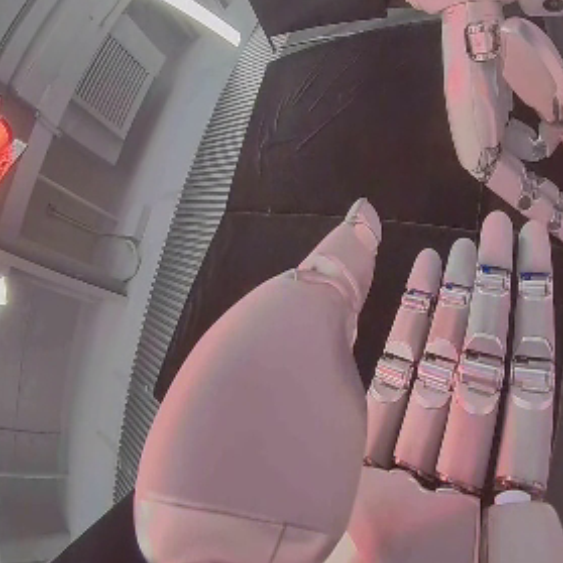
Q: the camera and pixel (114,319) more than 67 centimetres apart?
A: Yes
